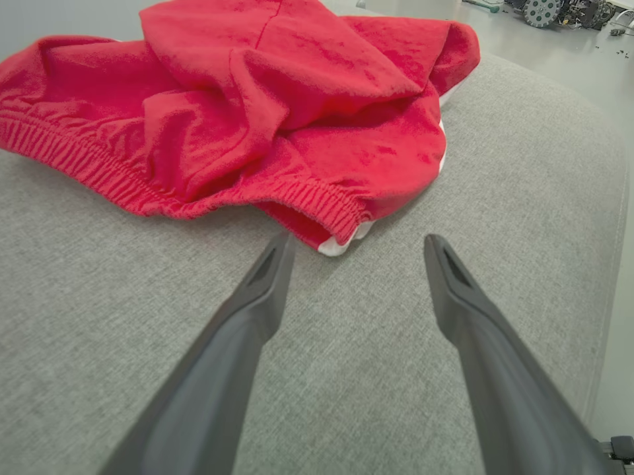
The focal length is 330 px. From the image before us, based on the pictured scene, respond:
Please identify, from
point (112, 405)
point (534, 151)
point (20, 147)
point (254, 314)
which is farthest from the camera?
point (534, 151)

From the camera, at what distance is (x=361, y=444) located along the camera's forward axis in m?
0.114

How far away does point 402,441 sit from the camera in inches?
4.57

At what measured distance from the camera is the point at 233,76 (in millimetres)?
154

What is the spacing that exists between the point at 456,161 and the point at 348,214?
0.123 meters

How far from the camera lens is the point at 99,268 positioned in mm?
141

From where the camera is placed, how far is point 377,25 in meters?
0.225

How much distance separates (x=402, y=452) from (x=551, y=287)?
0.408 feet

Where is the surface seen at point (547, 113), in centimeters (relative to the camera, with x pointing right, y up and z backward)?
(22.9, 12.3, -29.4)

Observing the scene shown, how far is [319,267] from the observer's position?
0.152 metres

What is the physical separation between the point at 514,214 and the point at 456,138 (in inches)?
3.03

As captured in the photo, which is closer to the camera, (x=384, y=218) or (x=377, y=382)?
(x=377, y=382)

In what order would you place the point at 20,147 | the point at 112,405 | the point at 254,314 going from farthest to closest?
1. the point at 20,147
2. the point at 112,405
3. the point at 254,314

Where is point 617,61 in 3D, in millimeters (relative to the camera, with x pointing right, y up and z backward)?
(1840, 1085, -1725)

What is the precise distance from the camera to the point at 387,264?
15.9 centimetres

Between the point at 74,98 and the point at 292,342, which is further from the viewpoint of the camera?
the point at 74,98

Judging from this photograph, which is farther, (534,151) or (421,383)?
(534,151)

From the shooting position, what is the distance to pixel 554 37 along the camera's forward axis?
1.954 meters

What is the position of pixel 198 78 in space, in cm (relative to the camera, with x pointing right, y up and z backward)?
(-5.7, 7.8, -16.0)

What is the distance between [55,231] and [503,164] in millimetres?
270

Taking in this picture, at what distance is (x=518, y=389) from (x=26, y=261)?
178 mm

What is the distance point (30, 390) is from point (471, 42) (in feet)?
1.023

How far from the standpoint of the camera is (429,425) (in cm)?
12.0
